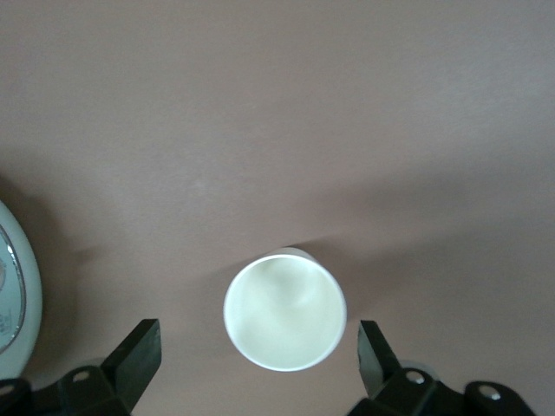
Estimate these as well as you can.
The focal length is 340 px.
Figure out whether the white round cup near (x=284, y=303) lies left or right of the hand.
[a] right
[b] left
[a]
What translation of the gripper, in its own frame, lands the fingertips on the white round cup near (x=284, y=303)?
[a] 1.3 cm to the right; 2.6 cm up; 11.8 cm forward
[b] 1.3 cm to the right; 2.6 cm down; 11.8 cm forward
[b]
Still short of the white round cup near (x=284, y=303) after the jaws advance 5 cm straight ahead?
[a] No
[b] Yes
[b]
